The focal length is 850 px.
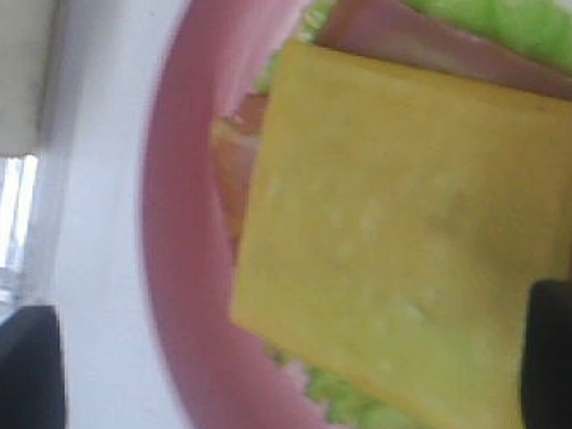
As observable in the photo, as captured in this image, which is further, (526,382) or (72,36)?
(72,36)

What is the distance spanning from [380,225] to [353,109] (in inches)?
1.10

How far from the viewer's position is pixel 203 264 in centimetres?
24.9

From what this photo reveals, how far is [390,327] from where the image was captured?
20.0 centimetres

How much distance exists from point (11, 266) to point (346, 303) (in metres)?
0.189

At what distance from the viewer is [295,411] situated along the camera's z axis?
0.240 m

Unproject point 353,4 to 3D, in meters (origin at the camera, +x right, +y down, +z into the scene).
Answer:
(0.017, -0.052, 0.209)

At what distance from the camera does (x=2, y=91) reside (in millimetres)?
313

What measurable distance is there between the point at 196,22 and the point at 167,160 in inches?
1.66

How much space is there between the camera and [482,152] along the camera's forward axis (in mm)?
182

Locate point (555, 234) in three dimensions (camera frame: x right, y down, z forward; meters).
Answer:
(0.055, 0.004, 0.175)

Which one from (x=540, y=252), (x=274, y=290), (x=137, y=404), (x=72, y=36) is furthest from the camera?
(x=72, y=36)

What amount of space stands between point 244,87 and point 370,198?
0.242 ft

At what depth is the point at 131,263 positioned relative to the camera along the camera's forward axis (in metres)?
0.308

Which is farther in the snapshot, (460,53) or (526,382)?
(460,53)

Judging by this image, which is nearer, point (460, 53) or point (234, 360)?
point (460, 53)

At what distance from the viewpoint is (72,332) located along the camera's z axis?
0.327m

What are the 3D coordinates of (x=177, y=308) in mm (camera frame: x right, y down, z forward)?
(-30, 26, 243)

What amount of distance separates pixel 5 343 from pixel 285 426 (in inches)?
5.66

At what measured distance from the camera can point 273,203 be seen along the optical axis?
0.216 metres

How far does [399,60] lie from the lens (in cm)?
19.4

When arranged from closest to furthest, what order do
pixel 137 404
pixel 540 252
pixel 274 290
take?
pixel 540 252 < pixel 274 290 < pixel 137 404

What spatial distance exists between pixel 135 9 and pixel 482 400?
7.49 inches
